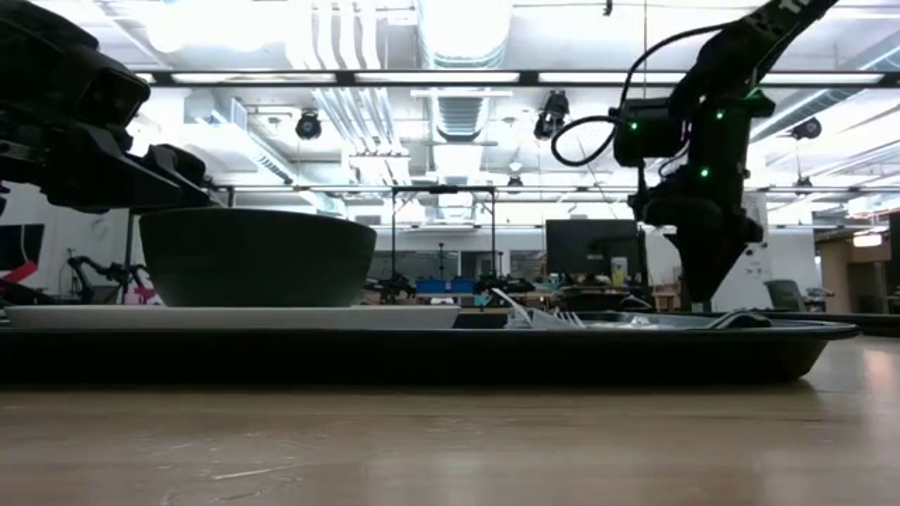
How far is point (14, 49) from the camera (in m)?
0.350
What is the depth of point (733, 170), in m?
0.459
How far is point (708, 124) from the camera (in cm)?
47.5
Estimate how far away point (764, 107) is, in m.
0.459
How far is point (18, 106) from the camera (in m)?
0.280
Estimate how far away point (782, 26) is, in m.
0.455
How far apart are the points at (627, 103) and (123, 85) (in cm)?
49.7
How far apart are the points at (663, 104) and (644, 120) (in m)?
0.033
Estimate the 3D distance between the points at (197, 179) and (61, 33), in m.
0.145
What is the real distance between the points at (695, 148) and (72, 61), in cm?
55.6
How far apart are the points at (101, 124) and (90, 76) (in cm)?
4.3
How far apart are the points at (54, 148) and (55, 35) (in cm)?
12.3
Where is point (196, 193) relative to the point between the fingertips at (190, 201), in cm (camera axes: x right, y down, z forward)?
-0.2, -0.8, 1.0
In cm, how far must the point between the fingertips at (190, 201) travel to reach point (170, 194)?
1.6
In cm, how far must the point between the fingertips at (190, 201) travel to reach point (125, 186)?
4.1
